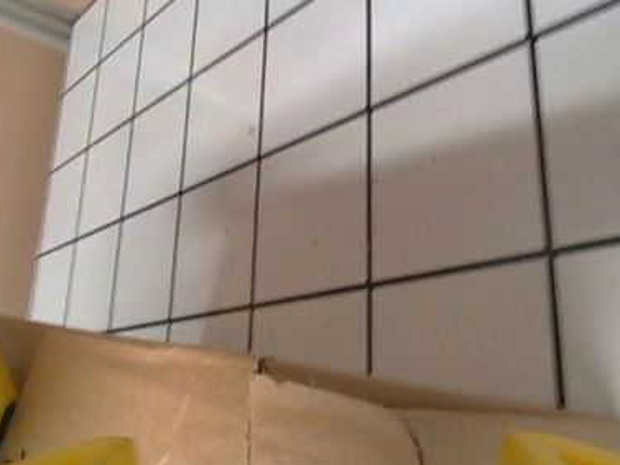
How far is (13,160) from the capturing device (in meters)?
0.79

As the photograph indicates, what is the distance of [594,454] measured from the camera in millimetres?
81

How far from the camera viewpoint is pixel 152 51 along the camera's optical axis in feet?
1.99

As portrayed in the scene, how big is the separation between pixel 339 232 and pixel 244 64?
18.0 centimetres

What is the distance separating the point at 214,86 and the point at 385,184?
0.702 ft

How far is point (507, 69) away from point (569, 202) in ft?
0.24

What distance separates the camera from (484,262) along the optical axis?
288mm

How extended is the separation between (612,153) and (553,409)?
102mm

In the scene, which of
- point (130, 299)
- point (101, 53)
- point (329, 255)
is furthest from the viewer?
point (101, 53)

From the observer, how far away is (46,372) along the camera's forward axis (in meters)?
0.21

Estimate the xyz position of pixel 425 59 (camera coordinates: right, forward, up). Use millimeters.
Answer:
(60, 341, 91)

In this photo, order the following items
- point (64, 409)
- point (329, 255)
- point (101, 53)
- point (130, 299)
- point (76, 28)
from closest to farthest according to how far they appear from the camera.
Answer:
1. point (64, 409)
2. point (329, 255)
3. point (130, 299)
4. point (101, 53)
5. point (76, 28)

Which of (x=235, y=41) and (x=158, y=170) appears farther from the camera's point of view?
(x=158, y=170)

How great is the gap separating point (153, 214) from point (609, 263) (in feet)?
1.23

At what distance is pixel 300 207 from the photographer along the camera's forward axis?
15.43 inches

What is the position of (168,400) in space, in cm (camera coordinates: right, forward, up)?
(-3.4, 15.5, -4.0)

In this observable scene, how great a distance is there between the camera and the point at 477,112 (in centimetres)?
30.8

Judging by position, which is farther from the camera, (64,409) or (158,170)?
(158,170)

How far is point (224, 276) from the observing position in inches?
17.22

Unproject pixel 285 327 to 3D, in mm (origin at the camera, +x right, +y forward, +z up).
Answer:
(-14, 379, -56)

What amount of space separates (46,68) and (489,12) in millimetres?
689

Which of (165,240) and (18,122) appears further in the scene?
(18,122)

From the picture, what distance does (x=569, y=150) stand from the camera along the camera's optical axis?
268 mm
